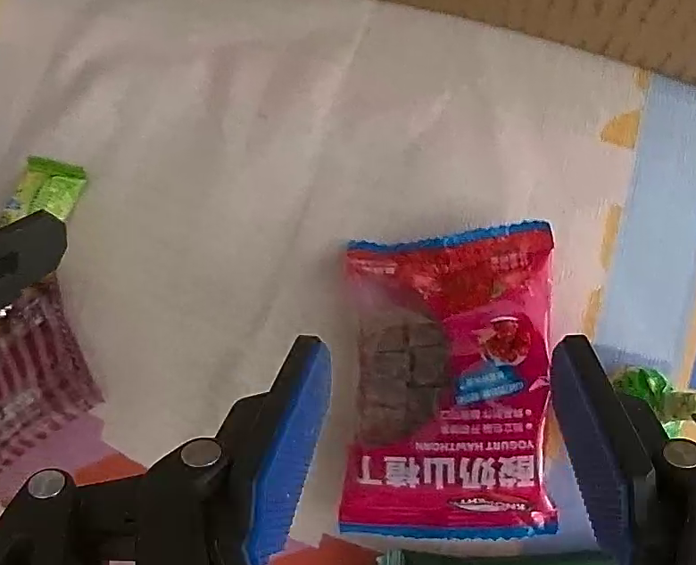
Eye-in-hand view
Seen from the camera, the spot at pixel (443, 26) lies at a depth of 6.0 inches.
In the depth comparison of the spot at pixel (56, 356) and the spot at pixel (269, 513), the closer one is the spot at pixel (269, 513).
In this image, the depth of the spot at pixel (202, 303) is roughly 6.3 inches.
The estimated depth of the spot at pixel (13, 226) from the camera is 5.1 inches.
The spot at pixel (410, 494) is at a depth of 5.0 inches.
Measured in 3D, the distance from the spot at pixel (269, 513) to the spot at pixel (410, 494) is 2.2 inches.
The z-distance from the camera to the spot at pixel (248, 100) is 6.4 inches.
